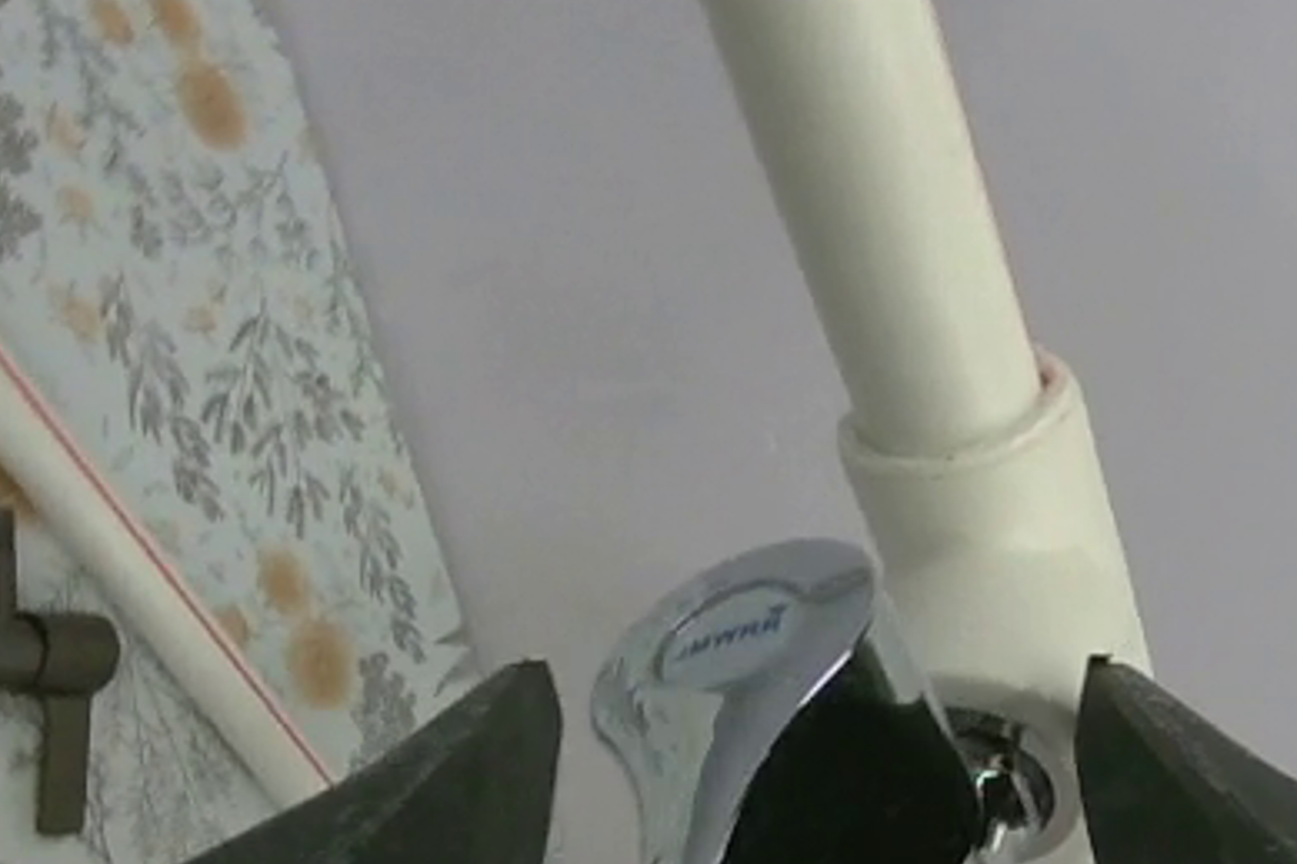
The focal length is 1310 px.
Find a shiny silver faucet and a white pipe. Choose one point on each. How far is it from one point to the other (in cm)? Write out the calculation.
Shiny silver faucet: pixel (825, 828), depth: about 12.3 cm
White pipe: pixel (975, 472), depth: about 16.5 cm
Difference across the image: about 4.0 cm
Depth difference = 16.5 - 12.3 = 4.2 cm
Straight-line distance = sqrt(difference across the image^2 + depth difference^2) = sqrt(4.0^2 + 4.2^2) = 5.8 cm
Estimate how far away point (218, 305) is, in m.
0.57
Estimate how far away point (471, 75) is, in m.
0.63
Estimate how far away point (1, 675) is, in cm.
42.4
